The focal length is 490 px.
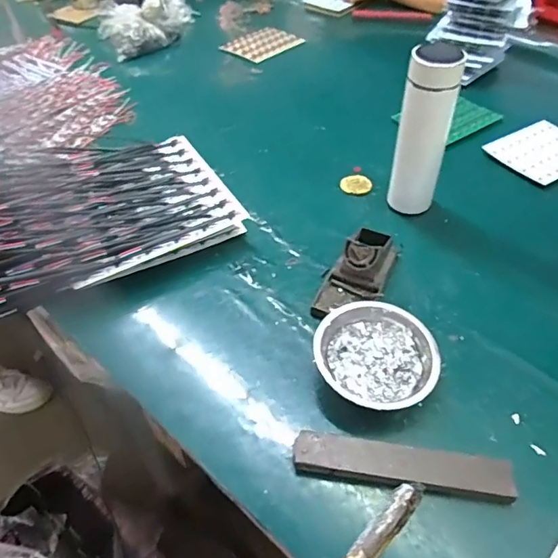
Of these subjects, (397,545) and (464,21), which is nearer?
(397,545)

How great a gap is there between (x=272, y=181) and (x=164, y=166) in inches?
7.00

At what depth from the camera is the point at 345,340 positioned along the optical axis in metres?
0.556

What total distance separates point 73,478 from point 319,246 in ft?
2.424

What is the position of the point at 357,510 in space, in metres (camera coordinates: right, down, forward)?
(0.069, 0.205, 0.434)

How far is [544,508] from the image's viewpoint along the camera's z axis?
44.5 centimetres

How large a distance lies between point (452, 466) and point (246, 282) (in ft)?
1.047

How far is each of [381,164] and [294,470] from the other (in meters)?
0.527

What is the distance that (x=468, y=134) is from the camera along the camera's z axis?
35.05 inches

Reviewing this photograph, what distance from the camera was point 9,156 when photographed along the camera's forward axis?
0.811 m

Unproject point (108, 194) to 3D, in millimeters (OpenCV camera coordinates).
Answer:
(-226, -111, 647)

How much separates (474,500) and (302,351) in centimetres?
22.4

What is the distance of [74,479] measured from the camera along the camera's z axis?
1.006 metres

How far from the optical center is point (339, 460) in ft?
1.498

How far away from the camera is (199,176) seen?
0.706 meters

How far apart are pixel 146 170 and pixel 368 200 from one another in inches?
13.07

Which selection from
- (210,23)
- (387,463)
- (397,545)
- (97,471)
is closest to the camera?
(397,545)

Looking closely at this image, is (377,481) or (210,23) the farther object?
(210,23)

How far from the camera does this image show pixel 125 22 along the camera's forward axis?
1121 millimetres

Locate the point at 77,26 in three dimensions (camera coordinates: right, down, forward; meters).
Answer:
(-0.495, -0.619, 1.202)

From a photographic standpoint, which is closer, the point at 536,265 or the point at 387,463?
the point at 387,463

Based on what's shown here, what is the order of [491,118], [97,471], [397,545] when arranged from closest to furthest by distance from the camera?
[397,545] → [491,118] → [97,471]

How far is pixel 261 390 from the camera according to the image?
20.92 inches
